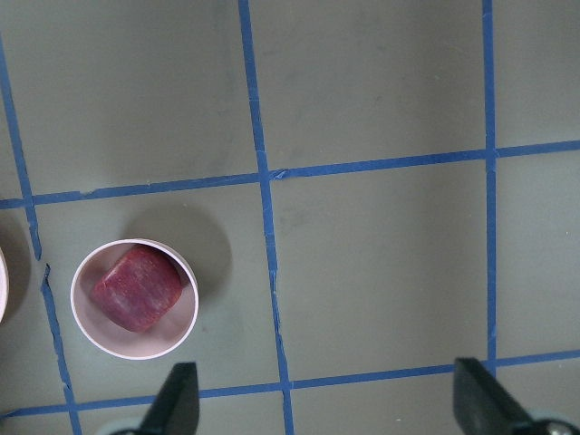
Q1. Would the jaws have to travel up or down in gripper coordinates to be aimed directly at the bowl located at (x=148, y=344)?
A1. down

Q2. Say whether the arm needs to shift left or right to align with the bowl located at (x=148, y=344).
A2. left

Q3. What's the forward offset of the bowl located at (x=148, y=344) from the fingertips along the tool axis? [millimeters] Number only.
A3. 244

